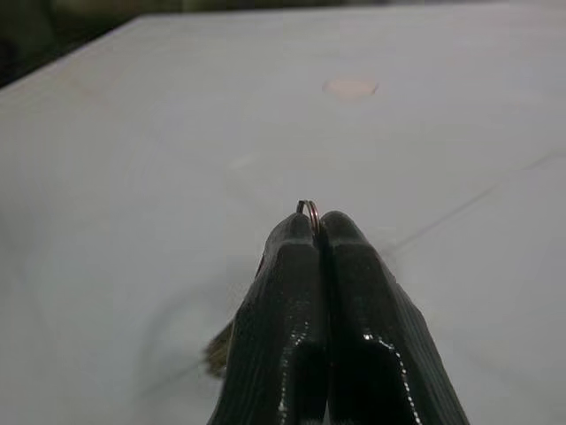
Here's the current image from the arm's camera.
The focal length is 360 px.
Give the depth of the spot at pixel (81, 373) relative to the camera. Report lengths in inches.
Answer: 5 inches.
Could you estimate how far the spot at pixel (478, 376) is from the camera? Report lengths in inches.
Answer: 4 inches.
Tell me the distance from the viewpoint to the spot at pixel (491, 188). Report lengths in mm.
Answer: 185 millimetres.
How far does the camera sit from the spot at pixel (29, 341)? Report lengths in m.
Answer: 0.13 metres.
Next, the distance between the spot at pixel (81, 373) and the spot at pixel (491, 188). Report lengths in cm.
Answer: 20 centimetres.
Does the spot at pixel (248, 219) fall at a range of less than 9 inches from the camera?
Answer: Yes.
